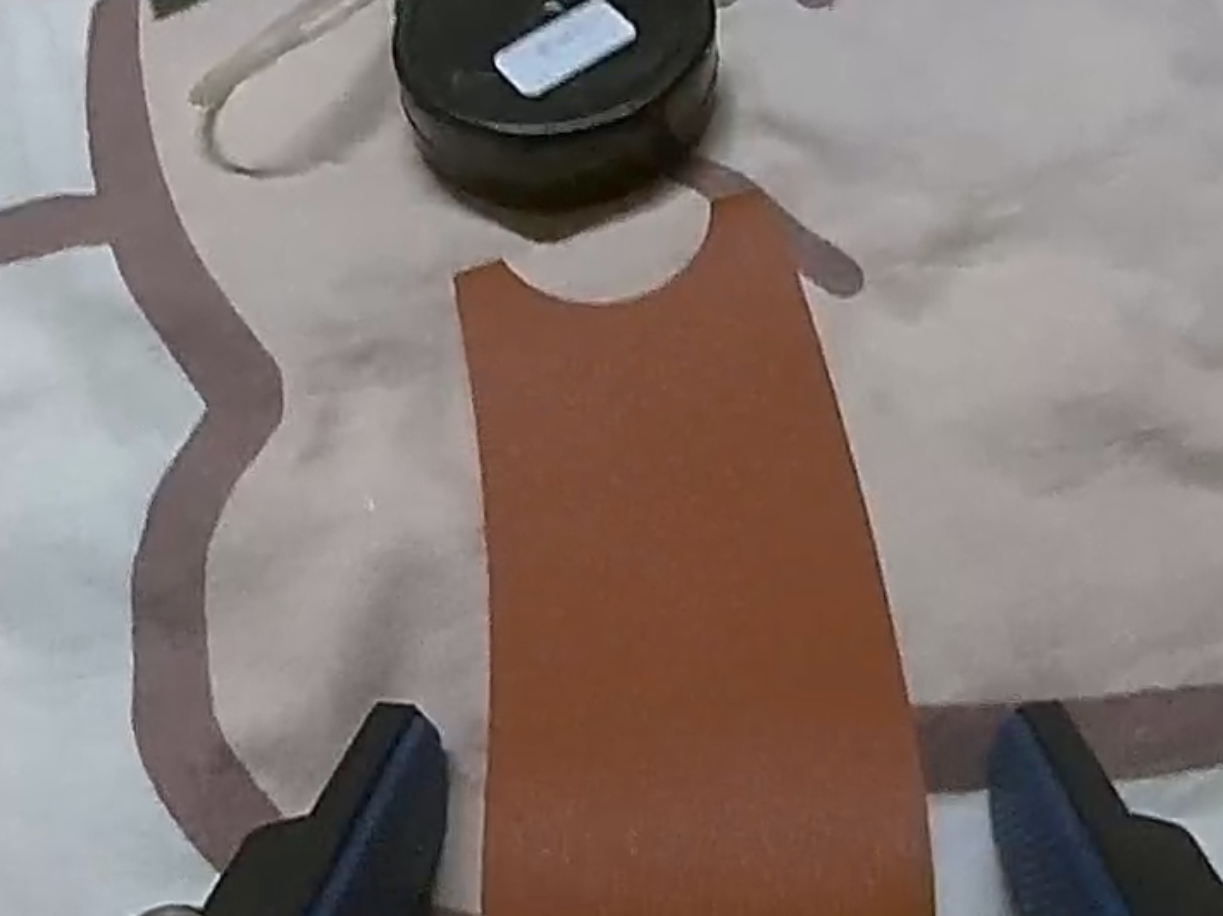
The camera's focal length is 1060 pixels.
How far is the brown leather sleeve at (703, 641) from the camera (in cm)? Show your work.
Physical size: about 4.4 cm
Endpoints: (488, 648), (896, 636)
Apparent size = sqrt((896 - 488)^2 + (648 - 636)^2) = 408 px
Depth = focal length * physical size / apparent size = 1060 * 4.4 / 408 = 11.4 cm
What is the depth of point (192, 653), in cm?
11.8
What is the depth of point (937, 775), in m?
0.117
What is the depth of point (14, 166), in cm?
14.5
